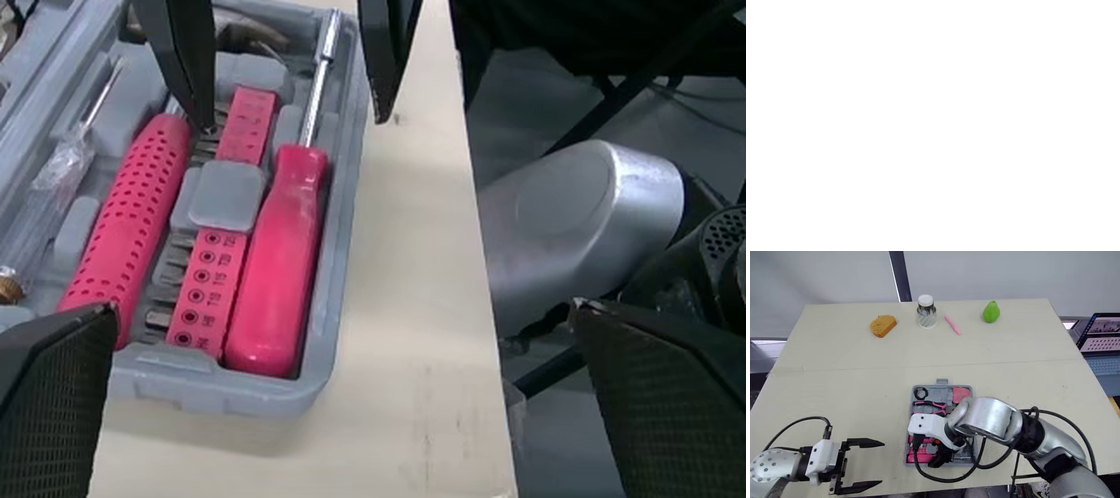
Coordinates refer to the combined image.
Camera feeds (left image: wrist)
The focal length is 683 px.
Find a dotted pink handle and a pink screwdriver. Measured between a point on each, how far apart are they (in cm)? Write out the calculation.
Dotted pink handle: at (133, 223), depth ≈ 21.7 cm
Pink screwdriver: at (282, 258), depth ≈ 21.1 cm
Gap across the image ≈ 4.9 cm
Depth gap = 21.7 − 21.1 = 0.6 cm
Total distance = √(gap across the image² + depth gap²) = √(4.9² + 0.6²) = 4.9 cm
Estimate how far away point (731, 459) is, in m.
0.067
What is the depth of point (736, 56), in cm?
88.3
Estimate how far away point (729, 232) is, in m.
0.288
